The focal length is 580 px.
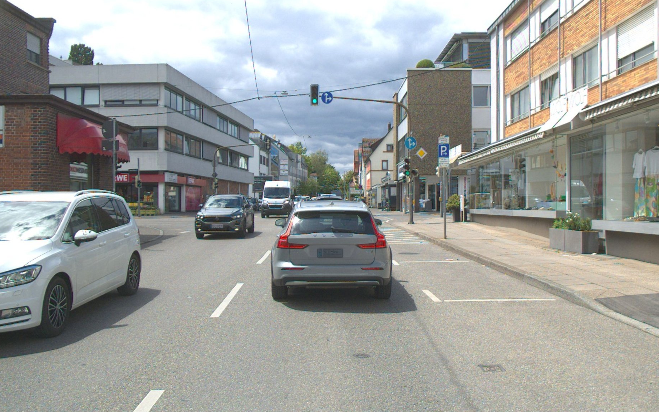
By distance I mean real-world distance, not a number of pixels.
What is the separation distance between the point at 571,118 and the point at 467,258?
4072 mm

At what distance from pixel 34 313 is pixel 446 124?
42.0 meters

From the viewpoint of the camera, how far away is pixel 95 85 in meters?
50.6

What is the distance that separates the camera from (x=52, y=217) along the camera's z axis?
9.20 m

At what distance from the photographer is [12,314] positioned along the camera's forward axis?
6.27m

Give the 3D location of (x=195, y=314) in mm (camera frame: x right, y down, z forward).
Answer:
(-1823, 1406, 7890)

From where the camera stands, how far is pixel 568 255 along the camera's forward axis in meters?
13.1

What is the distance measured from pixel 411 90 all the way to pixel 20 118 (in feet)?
110

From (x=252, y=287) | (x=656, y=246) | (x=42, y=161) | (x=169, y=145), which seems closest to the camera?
(x=252, y=287)

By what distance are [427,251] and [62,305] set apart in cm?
1118

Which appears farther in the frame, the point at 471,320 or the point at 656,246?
the point at 656,246

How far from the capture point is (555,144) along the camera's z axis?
16.4 m

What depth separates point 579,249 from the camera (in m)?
13.8

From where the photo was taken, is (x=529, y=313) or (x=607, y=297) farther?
(x=607, y=297)

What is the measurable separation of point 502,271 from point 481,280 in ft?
4.35

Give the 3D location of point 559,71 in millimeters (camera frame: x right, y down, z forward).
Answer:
(8896, -4977, 22214)

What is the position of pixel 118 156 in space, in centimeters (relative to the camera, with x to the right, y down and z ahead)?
(-700, -158, 1929)

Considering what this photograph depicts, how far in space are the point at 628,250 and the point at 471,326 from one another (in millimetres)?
7212

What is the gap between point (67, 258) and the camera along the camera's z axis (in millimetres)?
6937

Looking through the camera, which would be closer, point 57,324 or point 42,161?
point 57,324

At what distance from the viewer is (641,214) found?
12608 mm

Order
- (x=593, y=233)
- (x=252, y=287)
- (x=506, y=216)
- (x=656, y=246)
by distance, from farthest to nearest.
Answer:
(x=506, y=216)
(x=593, y=233)
(x=656, y=246)
(x=252, y=287)

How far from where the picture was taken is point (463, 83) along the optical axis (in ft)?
150
